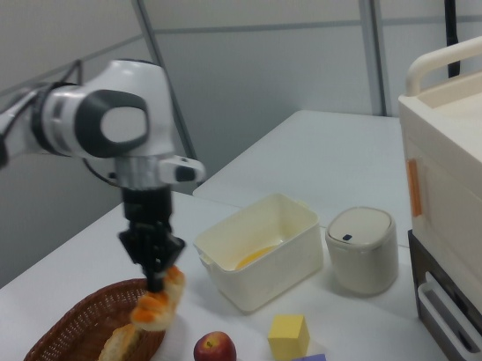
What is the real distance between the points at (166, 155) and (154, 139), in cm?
3.0
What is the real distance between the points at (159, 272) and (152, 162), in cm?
18.5
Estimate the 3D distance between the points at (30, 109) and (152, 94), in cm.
15.9
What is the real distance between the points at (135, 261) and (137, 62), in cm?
31.5
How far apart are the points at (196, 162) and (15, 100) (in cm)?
26.1
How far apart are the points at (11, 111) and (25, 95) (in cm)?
3.1
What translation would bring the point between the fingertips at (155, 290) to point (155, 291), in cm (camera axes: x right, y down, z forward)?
0.3, 0.0, -1.2
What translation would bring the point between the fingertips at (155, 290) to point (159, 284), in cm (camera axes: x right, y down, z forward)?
1.1, -1.1, -1.6
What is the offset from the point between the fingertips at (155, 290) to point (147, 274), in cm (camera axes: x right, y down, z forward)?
-0.9, -2.8, -1.6
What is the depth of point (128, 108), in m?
0.698
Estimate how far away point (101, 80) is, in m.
0.705
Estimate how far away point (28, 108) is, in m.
0.711
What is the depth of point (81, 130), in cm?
66.8
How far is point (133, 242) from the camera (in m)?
0.869
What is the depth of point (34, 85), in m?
0.741
